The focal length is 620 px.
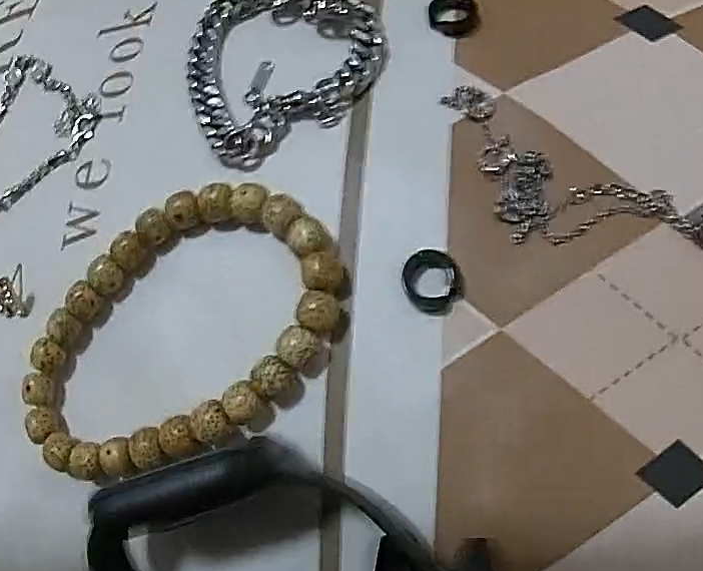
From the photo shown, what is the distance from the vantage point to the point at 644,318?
0.12 m

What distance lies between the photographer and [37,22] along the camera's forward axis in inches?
7.27

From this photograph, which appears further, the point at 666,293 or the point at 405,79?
the point at 405,79

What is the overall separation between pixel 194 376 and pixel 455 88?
0.304ft

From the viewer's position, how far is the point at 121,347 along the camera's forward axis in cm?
14.4

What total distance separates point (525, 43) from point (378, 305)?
7.9 cm

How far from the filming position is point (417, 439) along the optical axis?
0.414ft

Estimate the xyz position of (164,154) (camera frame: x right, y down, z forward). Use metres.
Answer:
(-0.050, -0.036, 0.157)

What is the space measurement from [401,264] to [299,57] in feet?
0.22

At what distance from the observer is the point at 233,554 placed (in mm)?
126

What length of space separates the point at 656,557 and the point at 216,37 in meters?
0.17

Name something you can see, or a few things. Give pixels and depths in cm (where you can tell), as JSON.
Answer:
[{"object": "tablecloth", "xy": [688, 340], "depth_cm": 12.2}, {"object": "black wristband", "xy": [197, 520]}]

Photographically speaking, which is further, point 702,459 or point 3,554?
point 3,554

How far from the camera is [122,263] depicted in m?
0.15

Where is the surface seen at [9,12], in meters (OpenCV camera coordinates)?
(-0.130, -0.108, 0.191)

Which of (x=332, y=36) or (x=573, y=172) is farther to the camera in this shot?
(x=332, y=36)

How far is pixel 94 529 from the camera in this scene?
11.2cm

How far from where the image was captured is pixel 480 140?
143 millimetres
